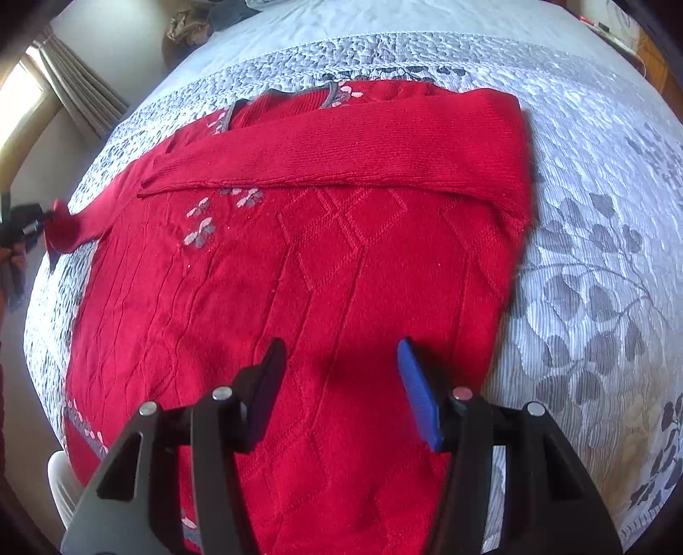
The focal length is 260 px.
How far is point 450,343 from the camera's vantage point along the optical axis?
12.3cm

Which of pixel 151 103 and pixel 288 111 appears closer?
pixel 288 111

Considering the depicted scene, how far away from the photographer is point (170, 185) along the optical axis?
239mm

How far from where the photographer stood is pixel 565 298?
112mm

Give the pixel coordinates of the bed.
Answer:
(598, 179)

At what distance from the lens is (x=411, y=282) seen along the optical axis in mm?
140

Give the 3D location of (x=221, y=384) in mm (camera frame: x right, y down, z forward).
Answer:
(-75, 64, 141)

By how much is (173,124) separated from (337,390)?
508 mm

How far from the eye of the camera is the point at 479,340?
11.9 centimetres

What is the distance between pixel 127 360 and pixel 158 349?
50 millimetres

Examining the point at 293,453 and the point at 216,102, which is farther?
the point at 216,102

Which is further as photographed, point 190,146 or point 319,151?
point 190,146

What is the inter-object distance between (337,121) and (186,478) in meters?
0.319

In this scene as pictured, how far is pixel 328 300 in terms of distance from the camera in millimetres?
149

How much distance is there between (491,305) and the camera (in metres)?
0.124

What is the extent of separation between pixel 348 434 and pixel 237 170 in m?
0.227

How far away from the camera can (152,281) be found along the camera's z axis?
0.191m

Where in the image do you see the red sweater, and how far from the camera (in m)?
(324, 265), 0.158 m

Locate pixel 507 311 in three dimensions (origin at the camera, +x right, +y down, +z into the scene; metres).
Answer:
(0.090, 0.016, 0.122)
